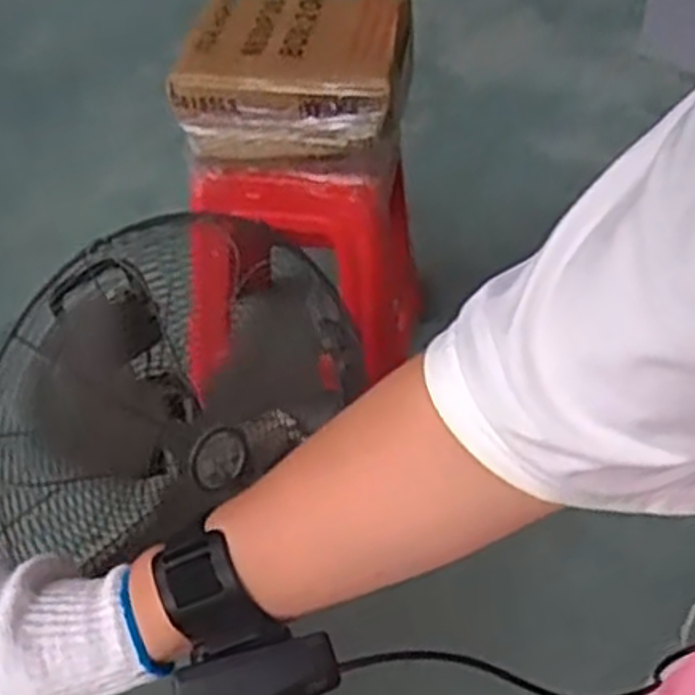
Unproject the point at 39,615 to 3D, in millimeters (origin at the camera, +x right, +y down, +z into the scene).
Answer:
(-135, 117, 426)

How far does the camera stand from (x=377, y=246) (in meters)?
1.57

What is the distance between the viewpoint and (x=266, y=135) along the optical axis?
1.43 meters

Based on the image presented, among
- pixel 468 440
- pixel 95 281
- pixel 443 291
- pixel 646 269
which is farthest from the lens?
pixel 443 291

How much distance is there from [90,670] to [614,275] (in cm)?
27.3

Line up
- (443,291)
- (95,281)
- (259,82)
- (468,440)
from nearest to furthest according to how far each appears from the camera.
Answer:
1. (468,440)
2. (95,281)
3. (259,82)
4. (443,291)

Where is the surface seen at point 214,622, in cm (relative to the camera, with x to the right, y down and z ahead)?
(-5.7, 11.7, 42.1)

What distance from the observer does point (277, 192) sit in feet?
4.84

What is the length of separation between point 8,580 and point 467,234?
5.574 feet

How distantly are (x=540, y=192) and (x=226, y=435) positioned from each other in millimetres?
1128

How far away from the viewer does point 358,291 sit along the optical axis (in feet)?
5.20

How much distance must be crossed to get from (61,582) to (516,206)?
1759 mm

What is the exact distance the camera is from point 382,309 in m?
1.63

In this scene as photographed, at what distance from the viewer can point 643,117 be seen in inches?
88.27

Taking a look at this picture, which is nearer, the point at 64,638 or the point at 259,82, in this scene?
the point at 64,638

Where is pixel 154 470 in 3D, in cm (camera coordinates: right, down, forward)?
(-24.0, 15.2, 123.7)

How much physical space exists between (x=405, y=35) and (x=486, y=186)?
0.65 metres

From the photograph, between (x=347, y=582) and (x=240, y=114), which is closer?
(x=347, y=582)

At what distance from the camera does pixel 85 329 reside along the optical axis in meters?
1.20

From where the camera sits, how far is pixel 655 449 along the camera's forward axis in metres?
0.35

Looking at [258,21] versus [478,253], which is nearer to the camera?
[258,21]

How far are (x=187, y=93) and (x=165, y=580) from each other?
3.529ft

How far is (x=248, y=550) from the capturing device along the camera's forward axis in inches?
16.57
